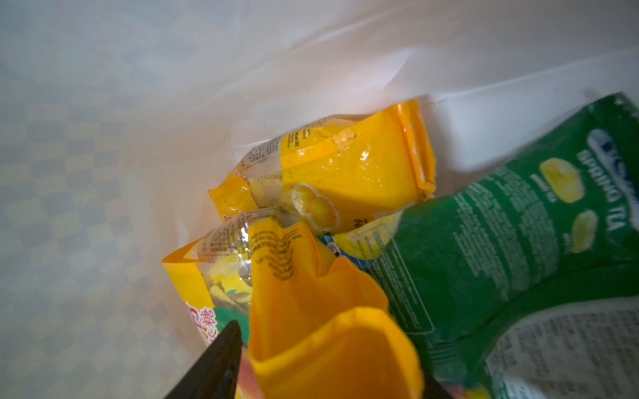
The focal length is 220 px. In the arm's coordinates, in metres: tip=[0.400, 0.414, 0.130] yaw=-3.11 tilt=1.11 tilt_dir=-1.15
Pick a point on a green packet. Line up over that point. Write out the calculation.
Green packet: at (533, 275)
Where the gripper would land: (309, 328)
Offset right in the image ~ 0.081 m
Offset up in the image ~ 0.017 m
Image right, in the arm's axes = (cos(yaw), sin(yaw)) = (cos(-3.11), sin(-3.11)) = (-1.000, -0.032)
Image up, in the arm's axes = (-sin(yaw), cos(yaw)) = (0.032, -1.000)
Move = offset right * image right + offset up * image up = 0.081 * (-1.000, -0.032) + 0.017 * (0.032, -1.000) = (-0.080, -0.020) m
Target = tip + move = (0.400, 0.414) + (-0.080, -0.020) = (0.320, 0.394) m
Distance to move = sqrt((-0.080)**2 + (-0.020)**2) = 0.082 m
Lined up before moving (within 0.02 m)? 0.082 >= 0.02, so no
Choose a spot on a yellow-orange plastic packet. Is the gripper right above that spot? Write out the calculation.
Yellow-orange plastic packet: at (342, 171)
Where the gripper would land: (309, 328)
Offset right in the image ~ 0.017 m
Offset up in the image ~ 0.072 m
Image right, in the arm's axes = (cos(yaw), sin(yaw)) = (cos(-3.11), sin(-3.11)) = (-1.000, -0.032)
Image up, in the arm's axes = (-sin(yaw), cos(yaw)) = (0.032, -1.000)
Move = offset right * image right + offset up * image up = 0.017 * (-1.000, -0.032) + 0.072 * (0.032, -1.000) = (-0.015, -0.073) m
Target = tip + move = (0.400, 0.414) + (-0.015, -0.073) = (0.385, 0.341) m
Distance to move = sqrt((-0.015)**2 + (-0.073)**2) = 0.075 m
Lined up (within 0.02 m)? 0.075 >= 0.02, so no
